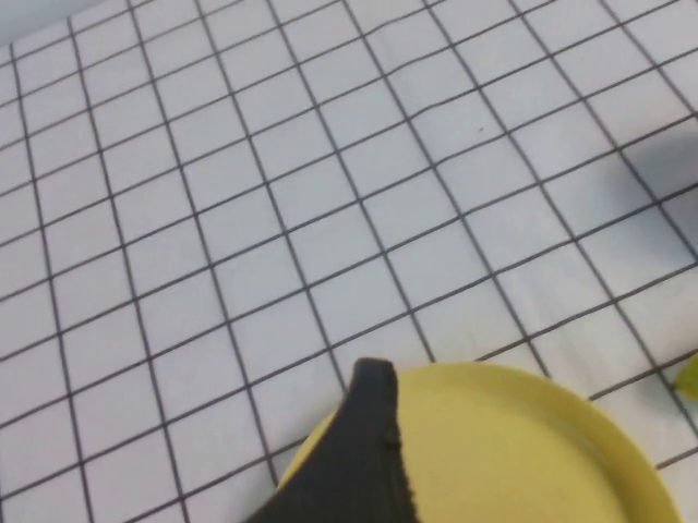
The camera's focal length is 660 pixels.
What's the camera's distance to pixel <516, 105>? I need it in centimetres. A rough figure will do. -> That's 39 cm.
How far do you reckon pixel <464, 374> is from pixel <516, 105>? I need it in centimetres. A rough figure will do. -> I get 17 cm.
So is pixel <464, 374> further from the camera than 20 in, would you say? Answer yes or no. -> No.
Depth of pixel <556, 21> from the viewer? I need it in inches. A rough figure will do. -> It's about 16 in away.
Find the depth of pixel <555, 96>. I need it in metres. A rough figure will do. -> Around 0.39 m.
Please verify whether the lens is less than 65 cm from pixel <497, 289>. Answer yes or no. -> Yes.
